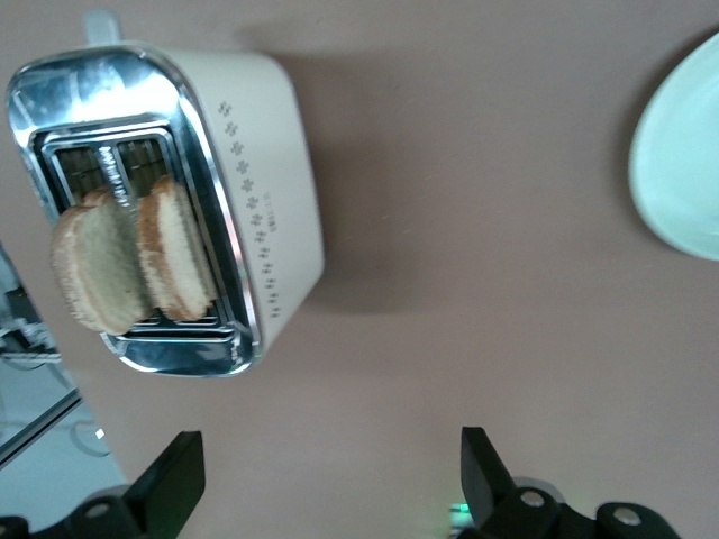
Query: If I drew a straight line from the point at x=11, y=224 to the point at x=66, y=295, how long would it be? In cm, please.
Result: 40.9 centimeters
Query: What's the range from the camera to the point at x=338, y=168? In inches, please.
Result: 17.6 inches
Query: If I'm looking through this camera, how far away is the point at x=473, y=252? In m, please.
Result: 0.453 meters
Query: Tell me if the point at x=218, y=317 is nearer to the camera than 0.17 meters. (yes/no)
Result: no
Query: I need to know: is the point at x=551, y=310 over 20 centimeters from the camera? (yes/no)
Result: yes
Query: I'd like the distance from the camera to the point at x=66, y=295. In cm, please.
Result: 28.8 centimeters
